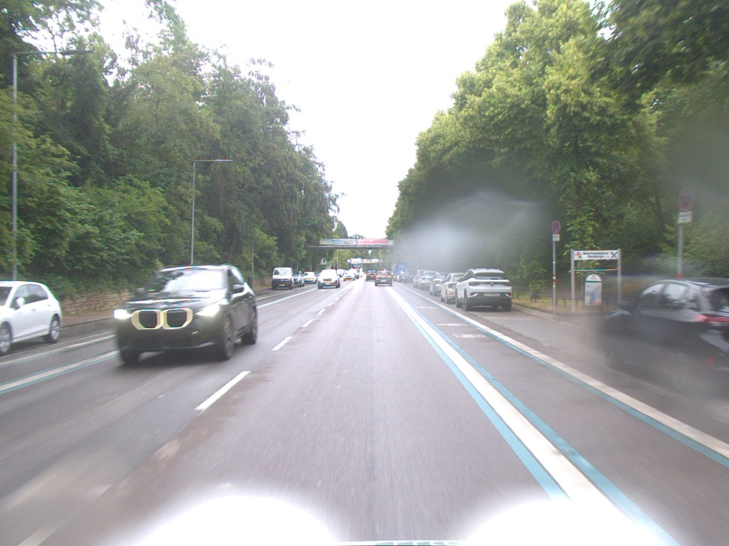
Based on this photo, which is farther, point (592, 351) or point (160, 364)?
point (592, 351)

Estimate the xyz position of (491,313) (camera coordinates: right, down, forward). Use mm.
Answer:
(4621, 1412, 26515)

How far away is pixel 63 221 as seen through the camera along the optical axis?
2583 centimetres

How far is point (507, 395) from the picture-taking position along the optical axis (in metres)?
9.09

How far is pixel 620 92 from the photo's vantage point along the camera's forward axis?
1539 cm

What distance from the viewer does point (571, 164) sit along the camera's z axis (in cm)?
2493

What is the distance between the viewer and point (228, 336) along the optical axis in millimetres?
13176

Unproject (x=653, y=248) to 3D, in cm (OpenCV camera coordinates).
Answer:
(1446, -119, 3632)

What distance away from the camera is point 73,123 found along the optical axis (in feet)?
119

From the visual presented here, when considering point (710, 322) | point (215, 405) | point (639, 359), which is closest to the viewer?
point (215, 405)

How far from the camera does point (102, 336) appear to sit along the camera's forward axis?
1953 cm

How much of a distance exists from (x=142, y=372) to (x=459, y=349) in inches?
240

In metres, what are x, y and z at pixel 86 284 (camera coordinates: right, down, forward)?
(-11.31, 0.46, 30.42)

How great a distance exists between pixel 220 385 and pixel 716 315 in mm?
6491

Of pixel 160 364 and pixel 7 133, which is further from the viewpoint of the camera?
pixel 7 133

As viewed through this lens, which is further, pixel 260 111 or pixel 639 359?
pixel 260 111

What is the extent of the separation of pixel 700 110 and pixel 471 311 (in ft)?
34.9

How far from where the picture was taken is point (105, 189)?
37.8m

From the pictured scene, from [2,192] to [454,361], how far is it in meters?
16.5

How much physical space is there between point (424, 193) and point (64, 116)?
22359 millimetres

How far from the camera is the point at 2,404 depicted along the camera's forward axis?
913cm

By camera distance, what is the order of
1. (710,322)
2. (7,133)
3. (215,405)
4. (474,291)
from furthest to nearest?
(474,291), (7,133), (710,322), (215,405)

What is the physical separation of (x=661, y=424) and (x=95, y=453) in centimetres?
535
